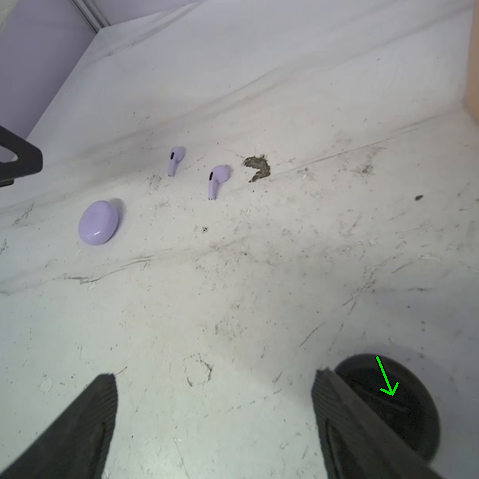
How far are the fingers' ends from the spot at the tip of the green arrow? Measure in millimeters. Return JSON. {"estimate_mm": 100}
